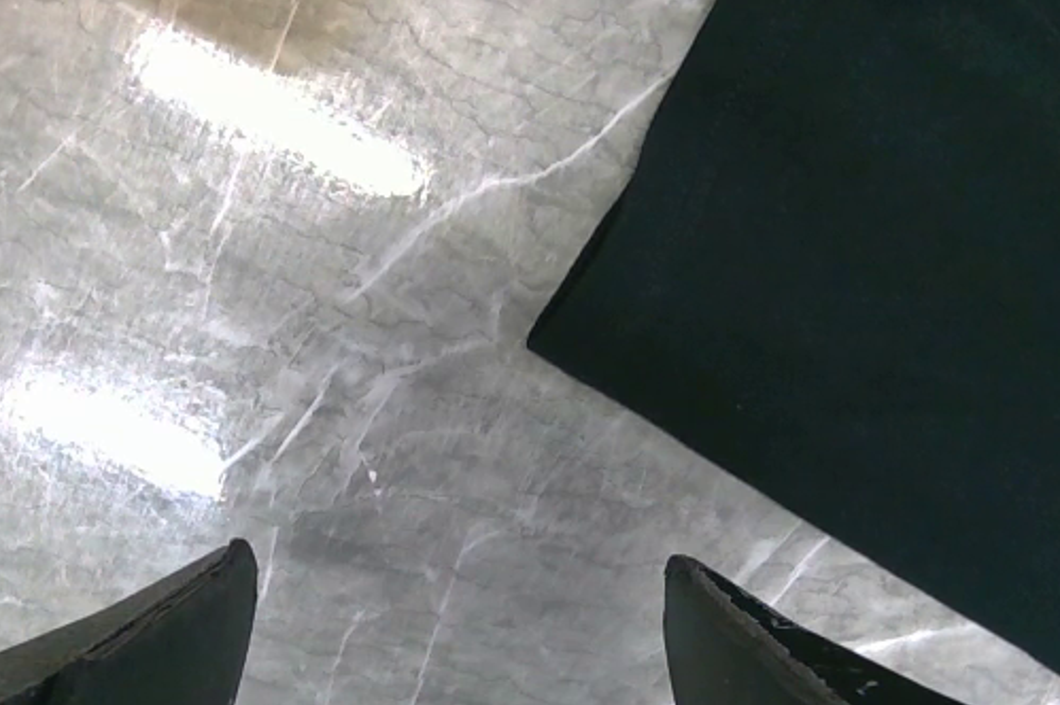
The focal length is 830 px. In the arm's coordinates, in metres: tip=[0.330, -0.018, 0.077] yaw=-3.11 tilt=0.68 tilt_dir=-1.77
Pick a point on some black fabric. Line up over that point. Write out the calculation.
Black fabric: pixel (878, 270)
Going straight down, the gripper lands at: (420, 485)
Error right in the picture ≈ 0.118 m
Error up in the picture ≈ 0.055 m
Picture right, in the arm's axes = (cos(yaw), sin(yaw)) = (cos(-3.11), sin(-3.11)) = (-1.000, -0.032)
Picture up, in the arm's axes = (-sin(yaw), cos(yaw)) = (0.032, -1.000)
Move = error right × picture right + error up × picture up = 0.118 × (-1.000, -0.032) + 0.055 × (0.032, -1.000) = (-0.116, -0.059) m
Target = tip + move = (0.330, -0.018) + (-0.116, -0.059) = (0.214, -0.077) m
Length of the move = √((-0.116)² + (-0.059)²) = 0.130 m
Lined up to begin with (within 0.02 m)? 0.130 ≥ 0.02, so no
